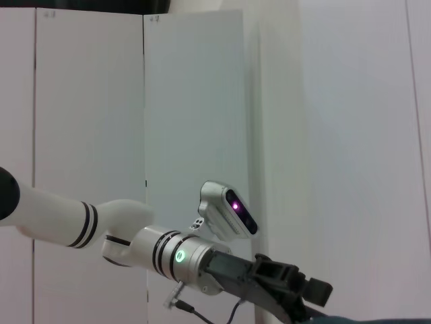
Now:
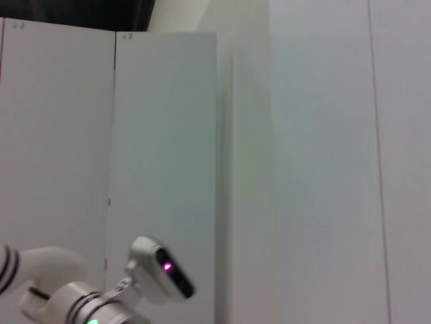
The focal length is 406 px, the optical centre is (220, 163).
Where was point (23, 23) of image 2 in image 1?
[54, 11]
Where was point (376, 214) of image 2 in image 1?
[415, 177]
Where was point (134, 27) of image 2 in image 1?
[155, 10]
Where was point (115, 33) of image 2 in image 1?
[142, 16]
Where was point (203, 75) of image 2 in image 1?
[231, 53]
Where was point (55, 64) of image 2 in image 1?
[87, 50]
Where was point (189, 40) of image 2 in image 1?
[215, 18]
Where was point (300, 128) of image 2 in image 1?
[334, 99]
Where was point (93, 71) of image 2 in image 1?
[123, 55]
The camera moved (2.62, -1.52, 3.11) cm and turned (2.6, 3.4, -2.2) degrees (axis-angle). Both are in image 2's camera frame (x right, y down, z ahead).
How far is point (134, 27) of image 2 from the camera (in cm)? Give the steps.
Same point in image 1: (155, 10)
Lens distortion: small
Without the rotation = (155, 10) rotated by (-2.6, -3.4, 2.2) degrees = (137, 26)
Shift in x = 137 − 134 = 3 px, too small to triangulate
Estimated depth ≈ 568.3 cm
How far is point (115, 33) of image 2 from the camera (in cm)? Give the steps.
Same point in image 1: (142, 16)
Lens distortion: small
Without the rotation = (142, 16) rotated by (-2.6, -3.4, 2.2) degrees = (123, 31)
Shift in x = 123 − 115 = 8 px, too small to triangulate
Estimated depth ≈ 165.6 cm
